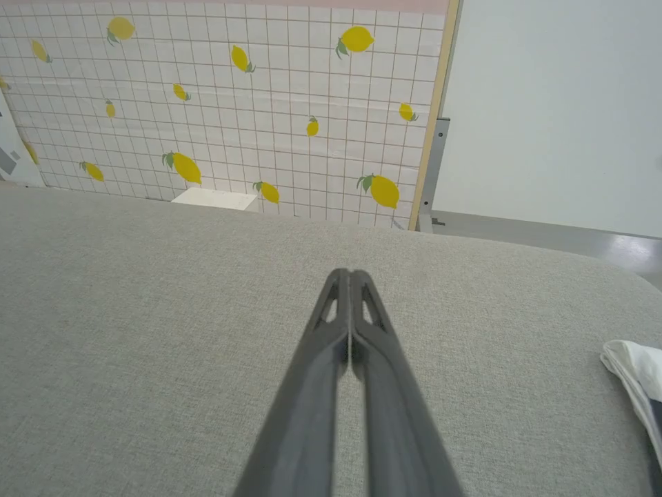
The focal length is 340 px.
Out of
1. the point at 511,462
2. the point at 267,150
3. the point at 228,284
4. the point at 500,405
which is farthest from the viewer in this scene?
the point at 267,150

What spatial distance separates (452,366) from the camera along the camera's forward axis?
0.265m

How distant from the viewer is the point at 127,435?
0.716ft

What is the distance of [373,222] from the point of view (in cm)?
98.6

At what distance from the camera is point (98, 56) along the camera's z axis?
2.943ft

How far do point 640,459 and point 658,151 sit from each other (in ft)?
3.441

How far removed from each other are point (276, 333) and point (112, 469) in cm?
13.6

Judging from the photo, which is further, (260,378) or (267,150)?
(267,150)

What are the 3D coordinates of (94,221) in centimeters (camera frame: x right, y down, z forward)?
(-30.9, -3.6, 44.5)

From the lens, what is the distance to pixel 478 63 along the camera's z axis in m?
0.869

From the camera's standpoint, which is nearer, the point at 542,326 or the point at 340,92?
the point at 542,326

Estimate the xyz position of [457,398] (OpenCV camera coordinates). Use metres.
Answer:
(0.091, 0.108, 0.242)

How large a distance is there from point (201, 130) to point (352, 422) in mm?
935

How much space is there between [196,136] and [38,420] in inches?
34.64

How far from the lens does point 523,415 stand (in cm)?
23.4

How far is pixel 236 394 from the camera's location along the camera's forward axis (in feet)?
0.792

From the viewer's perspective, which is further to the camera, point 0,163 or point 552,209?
point 0,163

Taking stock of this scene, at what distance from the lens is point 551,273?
39.1 centimetres

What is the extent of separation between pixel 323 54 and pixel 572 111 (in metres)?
0.675

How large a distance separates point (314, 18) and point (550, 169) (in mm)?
770

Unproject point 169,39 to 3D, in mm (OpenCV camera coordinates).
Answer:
(-402, -521, 834)

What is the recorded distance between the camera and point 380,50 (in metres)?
0.757

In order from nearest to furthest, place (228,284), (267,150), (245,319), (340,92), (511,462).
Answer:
1. (511,462)
2. (245,319)
3. (228,284)
4. (340,92)
5. (267,150)
